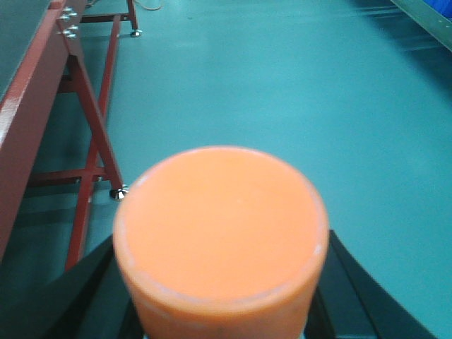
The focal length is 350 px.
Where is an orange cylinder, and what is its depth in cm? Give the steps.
Location: (220, 226)
Edge pixels: (113, 242), (328, 242)
Span in the image = 328 - 113 = 215 px
Physical span ≈ 5.3 cm
Distance from the camera = focal length · physical span / span in the image = 350 · 5.3 / 215 = 8.6 cm
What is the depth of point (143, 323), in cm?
9.0
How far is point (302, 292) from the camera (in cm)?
8.0
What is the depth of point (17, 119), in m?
0.578
